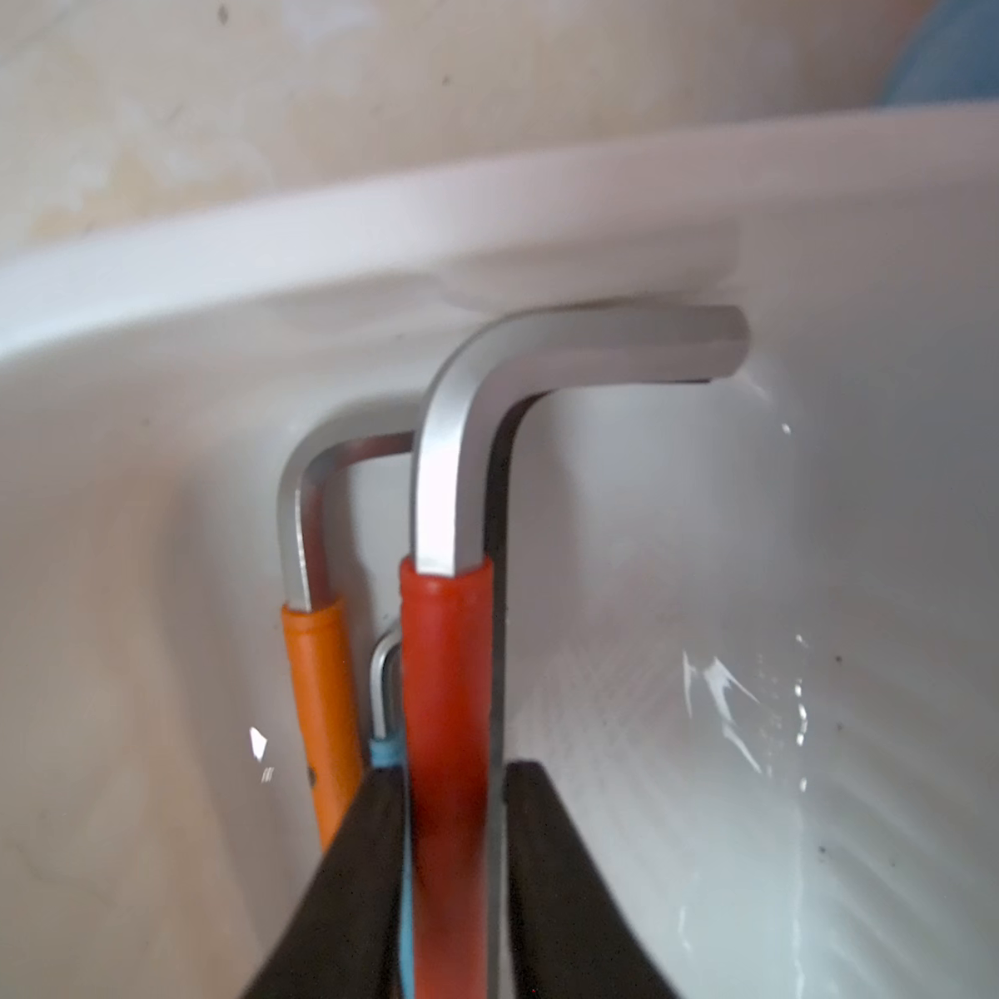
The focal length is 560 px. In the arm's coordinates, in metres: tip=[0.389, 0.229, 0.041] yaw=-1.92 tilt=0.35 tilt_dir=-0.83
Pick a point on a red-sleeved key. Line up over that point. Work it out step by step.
Red-sleeved key: pixel (442, 691)
Where the gripper would land: (471, 819)
Offset right in the image: about -0.007 m
Offset up in the image: about 0.028 m
Image right, in the arm's axes = (cos(yaw), sin(yaw)) = (cos(-1.92), sin(-1.92)) = (-0.342, -0.940)
Image up, in the arm's axes = (-sin(yaw), cos(yaw)) = (0.940, -0.342)
Move = offset right * image right + offset up * image up = -0.007 * (-0.342, -0.940) + 0.028 * (0.940, -0.342) = (0.029, -0.003) m
Goal = tip + move = (0.389, 0.229) + (0.029, -0.003) = (0.418, 0.226) m
Distance to move = sqrt(0.029^2 + (-0.003)^2) = 0.029 m
Lined up before the move (within 0.02 m)? 0.029 >= 0.02, so no
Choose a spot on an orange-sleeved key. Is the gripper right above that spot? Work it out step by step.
Orange-sleeved key: pixel (322, 691)
Where the gripper would land: (471, 819)
Offset right in the image: about -0.024 m
Offset up in the image: about 0.019 m
Image right, in the arm's axes = (cos(yaw), sin(yaw)) = (cos(-1.92), sin(-1.92)) = (-0.342, -0.940)
Image up, in the arm's axes = (-sin(yaw), cos(yaw)) = (0.940, -0.342)
Move = offset right * image right + offset up * image up = -0.024 * (-0.342, -0.940) + 0.019 * (0.940, -0.342) = (0.026, 0.016) m
Goal = tip + move = (0.389, 0.229) + (0.026, 0.016) = (0.415, 0.245) m
Distance to move = sqrt(0.026^2 + 0.016^2) = 0.031 m
Lined up (within 0.02 m)? 0.031 >= 0.02, so no
